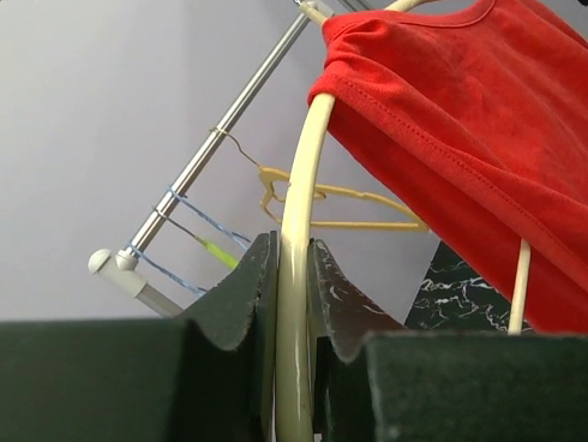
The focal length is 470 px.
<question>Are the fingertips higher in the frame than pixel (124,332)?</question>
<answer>Yes.</answer>
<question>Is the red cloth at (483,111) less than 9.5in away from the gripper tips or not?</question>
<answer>Yes.</answer>
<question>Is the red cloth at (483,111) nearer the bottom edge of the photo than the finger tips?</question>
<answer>No.</answer>
